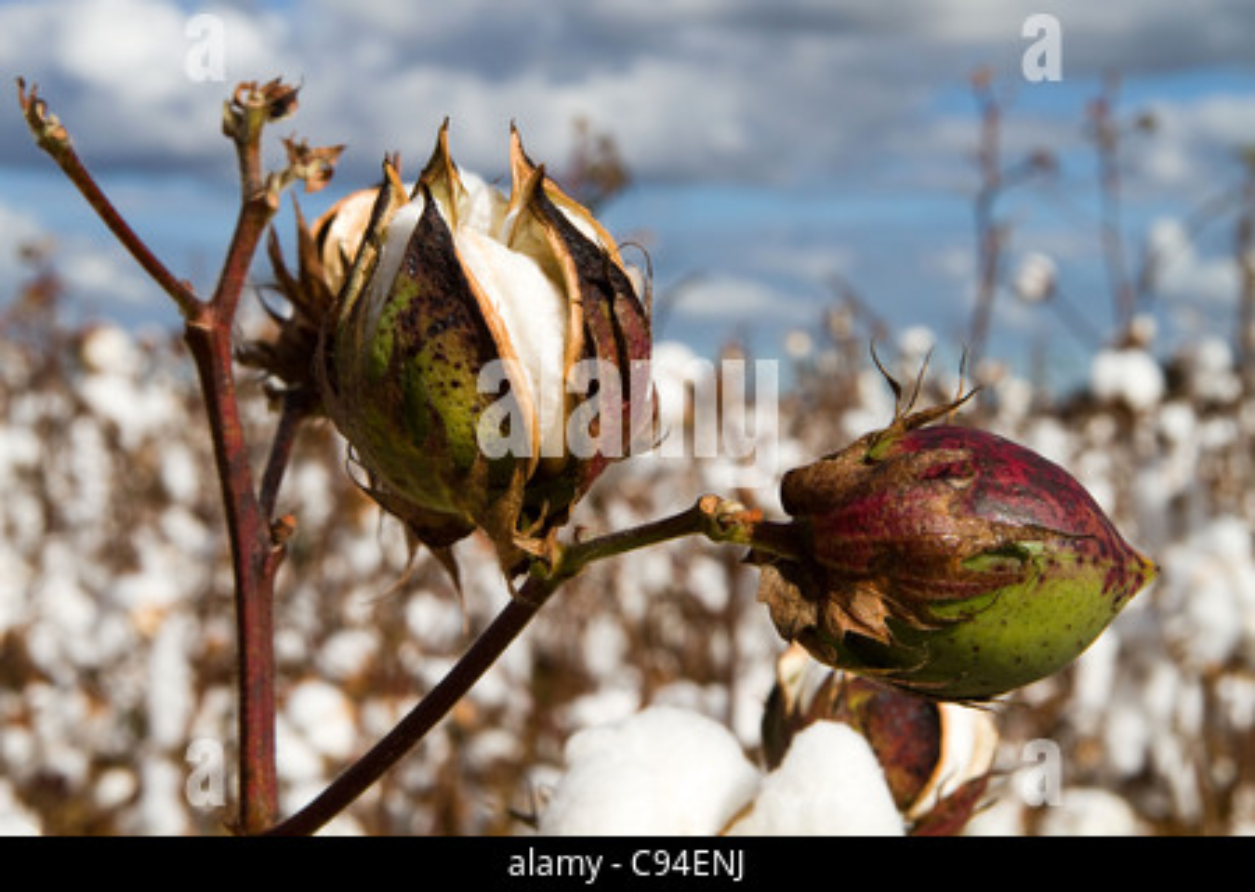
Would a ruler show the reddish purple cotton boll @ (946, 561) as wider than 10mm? Yes.
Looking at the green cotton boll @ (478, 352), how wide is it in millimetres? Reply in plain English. The green cotton boll @ (478, 352) is approximately 37mm in width.
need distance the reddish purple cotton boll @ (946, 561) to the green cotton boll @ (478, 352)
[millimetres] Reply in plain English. Taking depth into account, the reddish purple cotton boll @ (946, 561) and the green cotton boll @ (478, 352) are 58mm apart.
